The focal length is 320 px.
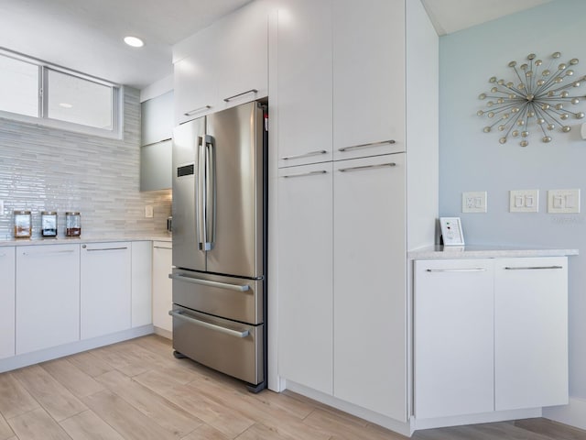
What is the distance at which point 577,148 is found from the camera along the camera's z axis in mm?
1740

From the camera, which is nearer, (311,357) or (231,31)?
(311,357)

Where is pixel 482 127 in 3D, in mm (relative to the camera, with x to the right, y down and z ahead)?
(1191, -577, 2008)

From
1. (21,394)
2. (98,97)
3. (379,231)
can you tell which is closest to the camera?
(379,231)

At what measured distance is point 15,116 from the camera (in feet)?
8.86

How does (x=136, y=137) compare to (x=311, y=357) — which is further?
(x=136, y=137)

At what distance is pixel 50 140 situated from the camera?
2.90 meters

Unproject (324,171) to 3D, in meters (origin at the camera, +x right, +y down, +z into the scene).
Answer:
(0.18, -0.27, 1.82)

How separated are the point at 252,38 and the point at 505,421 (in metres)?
2.75

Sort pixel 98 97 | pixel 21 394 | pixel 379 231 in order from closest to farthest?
pixel 379 231
pixel 21 394
pixel 98 97

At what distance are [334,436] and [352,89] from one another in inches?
70.3

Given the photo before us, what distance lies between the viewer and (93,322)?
275 centimetres

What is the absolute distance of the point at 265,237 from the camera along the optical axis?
2068mm

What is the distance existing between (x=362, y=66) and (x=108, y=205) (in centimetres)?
284

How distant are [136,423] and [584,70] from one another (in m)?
3.06

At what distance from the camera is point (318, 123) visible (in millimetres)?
1846

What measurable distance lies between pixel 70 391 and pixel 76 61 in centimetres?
273

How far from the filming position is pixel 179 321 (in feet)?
8.15

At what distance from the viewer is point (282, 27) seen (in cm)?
199

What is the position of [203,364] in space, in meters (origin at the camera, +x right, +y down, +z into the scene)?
(-0.64, 1.03, 2.29)

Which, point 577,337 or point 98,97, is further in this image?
point 98,97

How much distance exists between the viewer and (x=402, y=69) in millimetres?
1564

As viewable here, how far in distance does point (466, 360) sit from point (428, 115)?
137 centimetres
